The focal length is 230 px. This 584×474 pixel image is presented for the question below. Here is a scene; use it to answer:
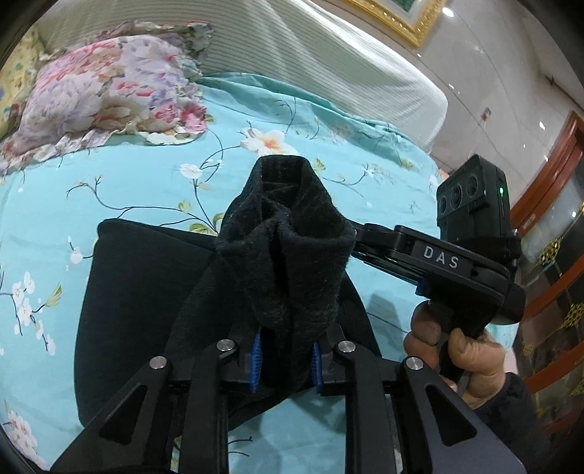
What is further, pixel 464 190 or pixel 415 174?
pixel 415 174

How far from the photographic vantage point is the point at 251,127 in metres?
0.39

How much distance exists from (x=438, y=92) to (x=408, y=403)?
99.8 cm

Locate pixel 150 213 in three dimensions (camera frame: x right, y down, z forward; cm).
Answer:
(-15.4, -3.7, 22.1)

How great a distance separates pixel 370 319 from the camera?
229mm

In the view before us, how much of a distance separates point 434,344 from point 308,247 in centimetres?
12.6

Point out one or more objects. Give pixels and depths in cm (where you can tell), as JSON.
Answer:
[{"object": "turquoise floral bedspread", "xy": [153, 189], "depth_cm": 24.0}, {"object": "flowered pillow", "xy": [106, 91]}, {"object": "pants", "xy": [292, 248]}, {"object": "striped headboard", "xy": [328, 65], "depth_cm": 42.4}]

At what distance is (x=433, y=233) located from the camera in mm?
397

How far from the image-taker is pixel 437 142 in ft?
3.23

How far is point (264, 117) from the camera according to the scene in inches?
16.84

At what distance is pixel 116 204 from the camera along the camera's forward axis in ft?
0.68

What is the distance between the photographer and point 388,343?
215mm

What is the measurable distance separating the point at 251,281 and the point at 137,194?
237 mm

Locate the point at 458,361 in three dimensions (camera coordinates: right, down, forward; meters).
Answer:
(0.110, 0.074, 0.100)

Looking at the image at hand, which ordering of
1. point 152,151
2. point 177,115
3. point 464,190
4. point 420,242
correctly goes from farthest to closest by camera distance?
1. point 177,115
2. point 152,151
3. point 464,190
4. point 420,242

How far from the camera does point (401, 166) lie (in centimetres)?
55.9

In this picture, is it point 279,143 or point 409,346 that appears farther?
point 279,143

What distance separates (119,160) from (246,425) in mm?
352
